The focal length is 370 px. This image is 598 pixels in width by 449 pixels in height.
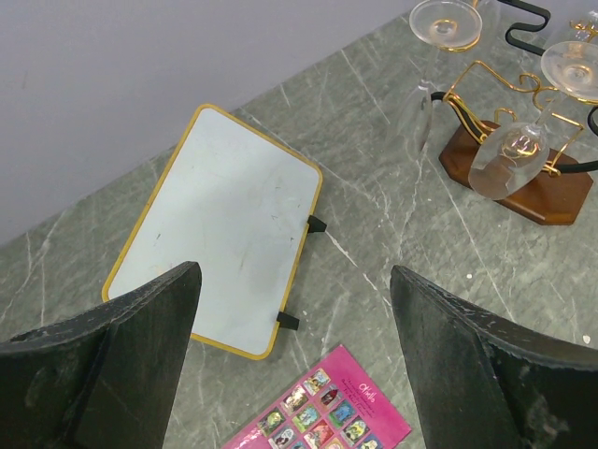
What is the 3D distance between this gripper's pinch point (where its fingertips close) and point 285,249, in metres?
0.36

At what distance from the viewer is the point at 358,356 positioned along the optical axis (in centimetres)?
48.0

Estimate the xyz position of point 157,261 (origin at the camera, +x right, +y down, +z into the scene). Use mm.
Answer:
(-164, 40, 424)

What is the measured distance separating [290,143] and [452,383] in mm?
580

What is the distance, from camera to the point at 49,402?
0.205 ft

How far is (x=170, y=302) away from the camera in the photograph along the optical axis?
118 mm

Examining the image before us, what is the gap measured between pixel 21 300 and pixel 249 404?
1.245 feet

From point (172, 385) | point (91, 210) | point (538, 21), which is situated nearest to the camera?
point (172, 385)

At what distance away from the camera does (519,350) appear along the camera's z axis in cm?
6.7

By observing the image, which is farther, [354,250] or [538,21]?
[354,250]

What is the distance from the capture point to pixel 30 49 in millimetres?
418

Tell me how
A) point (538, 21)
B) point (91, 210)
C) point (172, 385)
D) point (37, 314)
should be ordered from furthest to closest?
1. point (91, 210)
2. point (37, 314)
3. point (538, 21)
4. point (172, 385)

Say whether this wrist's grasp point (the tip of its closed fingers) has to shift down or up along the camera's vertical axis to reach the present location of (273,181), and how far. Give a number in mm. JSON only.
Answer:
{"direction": "up", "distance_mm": 85}

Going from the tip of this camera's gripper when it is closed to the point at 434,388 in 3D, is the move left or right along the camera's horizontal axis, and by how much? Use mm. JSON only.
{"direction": "right", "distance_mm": 37}

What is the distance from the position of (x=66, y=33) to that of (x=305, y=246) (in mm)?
404

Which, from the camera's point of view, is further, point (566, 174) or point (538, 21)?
point (566, 174)

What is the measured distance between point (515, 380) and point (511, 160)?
1.395 feet

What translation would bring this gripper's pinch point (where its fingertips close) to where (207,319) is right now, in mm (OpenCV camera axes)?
(-109, 91, 286)

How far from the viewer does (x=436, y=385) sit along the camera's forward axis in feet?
0.33

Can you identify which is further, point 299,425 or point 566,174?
point 566,174

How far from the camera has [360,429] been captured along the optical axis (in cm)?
43.8

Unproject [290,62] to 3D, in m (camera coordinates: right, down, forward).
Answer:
(-0.015, -0.307, 0.680)

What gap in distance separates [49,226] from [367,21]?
2.284 ft

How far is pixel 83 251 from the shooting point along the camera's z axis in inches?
22.50

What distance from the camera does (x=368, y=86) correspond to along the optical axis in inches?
26.97

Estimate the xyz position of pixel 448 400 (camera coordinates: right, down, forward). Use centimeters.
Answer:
(3.8, 4.4, 9.2)

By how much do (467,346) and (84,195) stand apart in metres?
0.67
